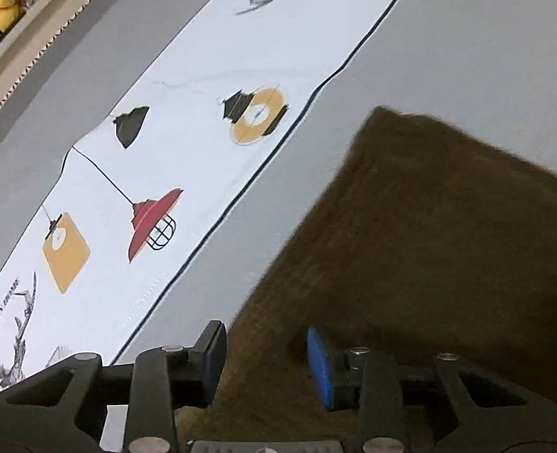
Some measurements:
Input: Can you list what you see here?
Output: Dark brown fabric, white printed band, grey surface, black gripper fingers
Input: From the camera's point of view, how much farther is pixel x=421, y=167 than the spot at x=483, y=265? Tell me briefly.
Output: Looks like 1.4 inches.
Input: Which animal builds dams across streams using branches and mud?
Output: The beaver
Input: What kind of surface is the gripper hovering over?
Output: A grey surface with a white printed band
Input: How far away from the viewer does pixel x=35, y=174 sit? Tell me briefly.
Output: Around 21.7 inches.
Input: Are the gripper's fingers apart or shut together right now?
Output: Apart, so it's open
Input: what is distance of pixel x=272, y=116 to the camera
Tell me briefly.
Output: Somewhere near 13.0 inches.
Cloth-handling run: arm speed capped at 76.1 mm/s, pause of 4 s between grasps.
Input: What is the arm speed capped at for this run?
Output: 76.1 mm/s
